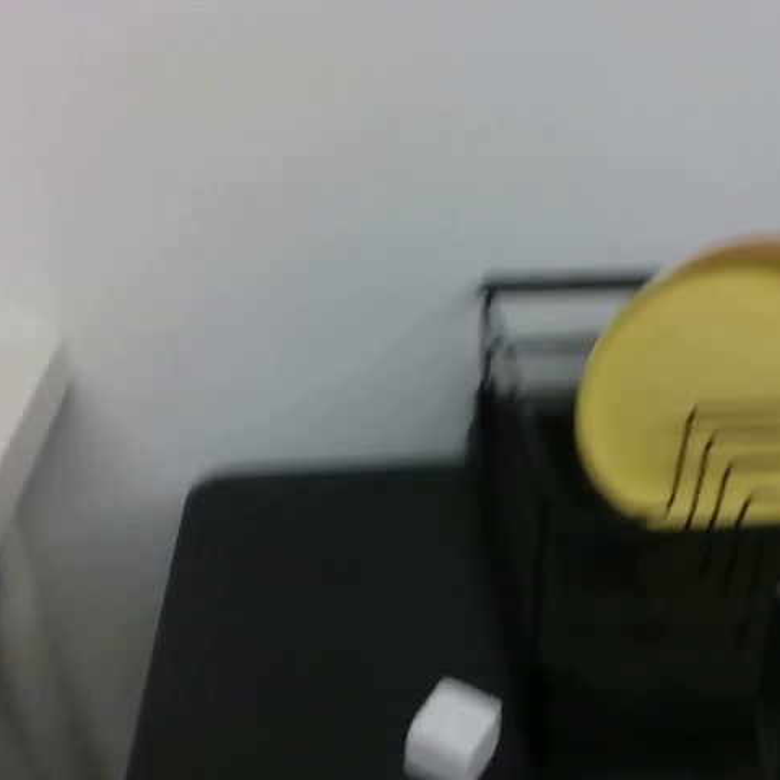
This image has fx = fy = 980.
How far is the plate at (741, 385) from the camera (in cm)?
60.9
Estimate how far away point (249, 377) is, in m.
0.690
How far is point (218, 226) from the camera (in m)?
0.630
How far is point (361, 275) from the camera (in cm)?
65.7
